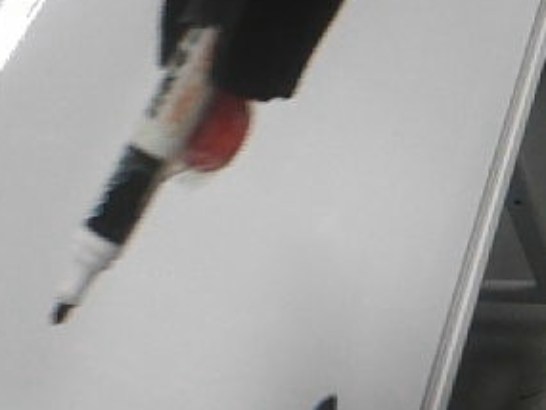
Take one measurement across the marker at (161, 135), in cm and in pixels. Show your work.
Real size ≈ 9.5 cm
Opposite edges: (60, 323), (216, 33)
Size in pixels = √((216 - 60)² + (323 - 33)²) = 329 px
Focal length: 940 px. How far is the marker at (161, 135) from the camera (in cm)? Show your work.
Distance from the camera = focal length × real size / size in pixels = 940 × 9.5 / 329 = 27.1 cm
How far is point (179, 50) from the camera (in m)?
0.254
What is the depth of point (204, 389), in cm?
48.2
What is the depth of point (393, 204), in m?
0.575
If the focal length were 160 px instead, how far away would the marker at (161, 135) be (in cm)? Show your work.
Distance from the camera = focal length × real size / size in pixels = 160 × 9.5 / 329 = 4.6 cm
